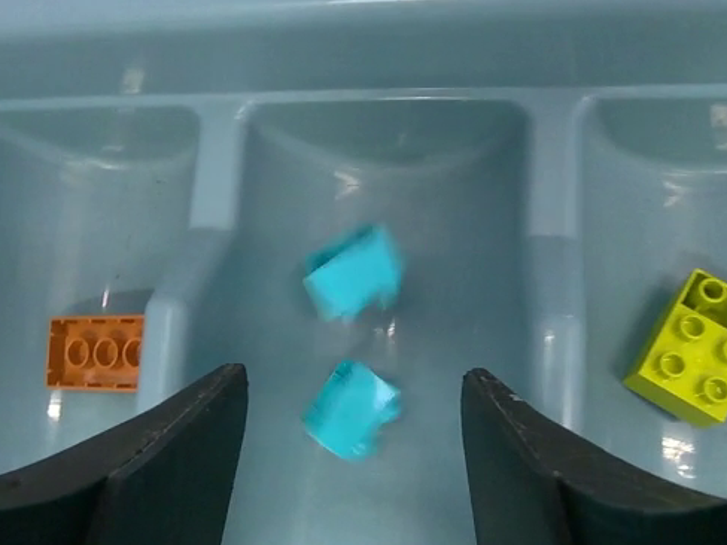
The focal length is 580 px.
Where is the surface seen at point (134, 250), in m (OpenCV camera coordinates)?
(-0.102, -0.009, 0.261)

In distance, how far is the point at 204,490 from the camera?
0.113m

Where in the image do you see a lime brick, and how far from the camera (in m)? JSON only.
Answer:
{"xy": [700, 344], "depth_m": 0.199}

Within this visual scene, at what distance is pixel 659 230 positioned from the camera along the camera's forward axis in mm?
222

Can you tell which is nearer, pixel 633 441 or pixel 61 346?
pixel 633 441

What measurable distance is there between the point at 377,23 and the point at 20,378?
0.205m

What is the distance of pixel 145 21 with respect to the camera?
196 mm

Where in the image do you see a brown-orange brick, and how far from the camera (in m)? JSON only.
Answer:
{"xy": [94, 355], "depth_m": 0.245}

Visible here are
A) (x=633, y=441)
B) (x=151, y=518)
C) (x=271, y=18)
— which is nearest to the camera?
(x=151, y=518)

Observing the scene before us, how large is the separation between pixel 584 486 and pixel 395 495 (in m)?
0.156

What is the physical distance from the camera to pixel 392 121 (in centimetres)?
22.0

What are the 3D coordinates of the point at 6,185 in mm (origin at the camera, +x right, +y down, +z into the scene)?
(-154, -37, 254)

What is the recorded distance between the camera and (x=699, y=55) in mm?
178

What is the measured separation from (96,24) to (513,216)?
6.05 inches

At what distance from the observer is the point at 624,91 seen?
194 mm

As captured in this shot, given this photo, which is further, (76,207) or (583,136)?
(76,207)

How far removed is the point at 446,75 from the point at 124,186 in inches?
6.13

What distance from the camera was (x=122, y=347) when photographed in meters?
0.245

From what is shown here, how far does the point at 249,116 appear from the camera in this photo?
0.223 meters
